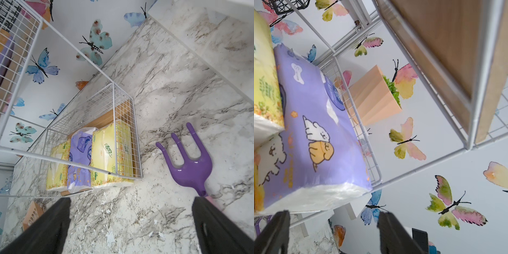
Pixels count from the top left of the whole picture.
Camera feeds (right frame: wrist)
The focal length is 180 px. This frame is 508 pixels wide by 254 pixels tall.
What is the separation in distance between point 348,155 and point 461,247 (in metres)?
0.552

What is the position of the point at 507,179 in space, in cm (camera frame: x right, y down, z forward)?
(29.8, 11.8, 55.4)

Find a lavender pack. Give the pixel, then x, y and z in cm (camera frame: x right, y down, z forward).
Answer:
(313,132), at (-4.9, 0.4, 12.6)

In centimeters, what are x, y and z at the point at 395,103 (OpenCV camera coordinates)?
(3.2, -5.7, 48.9)

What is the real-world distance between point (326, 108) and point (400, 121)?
1.554 feet

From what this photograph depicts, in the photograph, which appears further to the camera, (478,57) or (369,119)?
(369,119)

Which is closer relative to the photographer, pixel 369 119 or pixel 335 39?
pixel 369 119

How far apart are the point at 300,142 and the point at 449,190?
21.53 inches

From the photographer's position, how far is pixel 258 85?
0.103 meters

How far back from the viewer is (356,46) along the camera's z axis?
2.170ft

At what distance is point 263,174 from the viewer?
0.376 ft

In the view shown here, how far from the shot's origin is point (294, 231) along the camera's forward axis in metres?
0.438

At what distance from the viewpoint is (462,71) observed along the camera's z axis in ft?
0.332

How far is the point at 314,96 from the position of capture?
0.494 ft

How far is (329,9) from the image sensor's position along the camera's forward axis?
49.5cm

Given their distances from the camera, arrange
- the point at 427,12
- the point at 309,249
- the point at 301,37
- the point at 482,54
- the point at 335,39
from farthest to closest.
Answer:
the point at 335,39 > the point at 301,37 > the point at 309,249 > the point at 427,12 > the point at 482,54

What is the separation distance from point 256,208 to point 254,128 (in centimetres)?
5.5

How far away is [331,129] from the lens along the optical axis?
0.147 meters
